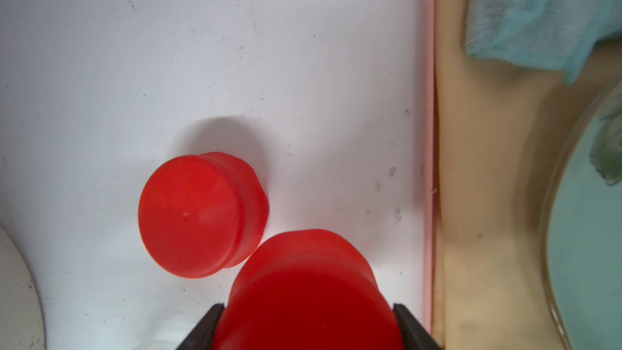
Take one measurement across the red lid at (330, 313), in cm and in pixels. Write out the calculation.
Real size ≈ 5.3 cm
Edges: (223, 313), (393, 313)
Size in the image = 393 − 223 = 170 px
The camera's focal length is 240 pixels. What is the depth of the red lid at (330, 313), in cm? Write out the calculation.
Distance from the camera = focal length × real size / size in the image = 240 × 5.3 / 170 = 7.5 cm
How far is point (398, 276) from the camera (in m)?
0.14
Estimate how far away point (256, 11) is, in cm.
15.9
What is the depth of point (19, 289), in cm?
17.3
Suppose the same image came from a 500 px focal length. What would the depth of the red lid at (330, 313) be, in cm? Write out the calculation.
Distance from the camera = focal length × real size / size in the image = 500 × 5.3 / 170 = 15.6 cm
